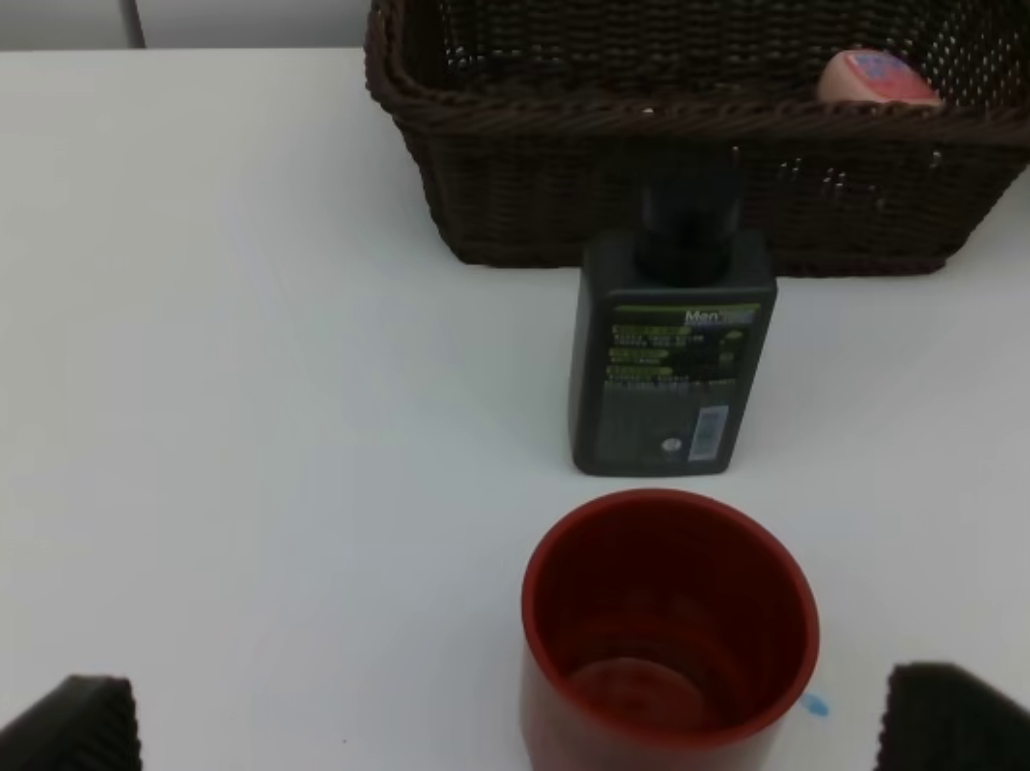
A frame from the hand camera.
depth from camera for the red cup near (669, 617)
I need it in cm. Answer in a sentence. The distance from the camera to the red cup near (669, 617) is 40.2 centimeters.
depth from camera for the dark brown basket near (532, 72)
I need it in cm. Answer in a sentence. The distance from the camera to the dark brown basket near (532, 72) is 64.0 centimeters.
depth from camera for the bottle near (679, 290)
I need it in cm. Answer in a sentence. The distance from the camera to the bottle near (679, 290) is 40.2 centimeters.
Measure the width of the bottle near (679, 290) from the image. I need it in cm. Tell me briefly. The estimated width of the bottle near (679, 290) is 6.7 centimeters.
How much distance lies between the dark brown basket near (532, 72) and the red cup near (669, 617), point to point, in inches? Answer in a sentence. In the real scene, the dark brown basket near (532, 72) and the red cup near (669, 617) are separated by 13.7 inches, point to point.
